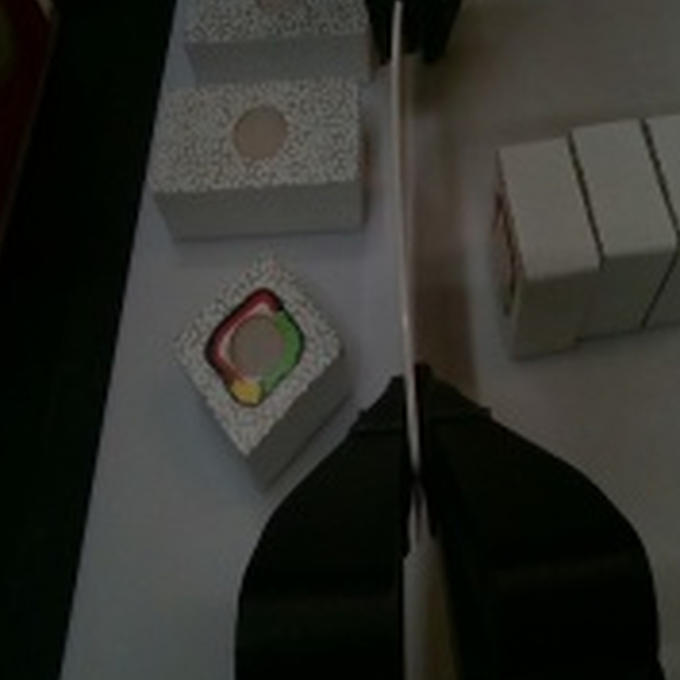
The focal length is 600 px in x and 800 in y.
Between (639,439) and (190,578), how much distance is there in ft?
0.457

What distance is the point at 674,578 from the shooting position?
16.3 centimetres

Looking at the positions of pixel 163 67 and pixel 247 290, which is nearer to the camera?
pixel 247 290

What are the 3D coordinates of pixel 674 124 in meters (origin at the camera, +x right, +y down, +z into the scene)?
(0.099, -0.048, 0.167)

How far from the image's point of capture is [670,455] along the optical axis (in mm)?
175

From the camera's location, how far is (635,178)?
163mm

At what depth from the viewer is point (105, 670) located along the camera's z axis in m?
0.179

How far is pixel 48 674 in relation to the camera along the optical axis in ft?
0.602

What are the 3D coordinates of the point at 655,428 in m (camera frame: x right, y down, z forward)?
(0.098, 0.021, 0.178)

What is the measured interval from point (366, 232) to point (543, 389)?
0.075m

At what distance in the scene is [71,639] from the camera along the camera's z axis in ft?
0.603

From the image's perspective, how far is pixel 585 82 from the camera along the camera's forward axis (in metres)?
0.230

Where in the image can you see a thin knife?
[401,163]

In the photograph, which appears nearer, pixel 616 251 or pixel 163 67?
pixel 616 251

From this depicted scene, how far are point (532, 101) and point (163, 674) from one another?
0.643 feet

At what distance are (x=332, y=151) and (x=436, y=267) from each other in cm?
4.6

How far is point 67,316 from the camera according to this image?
0.745 ft
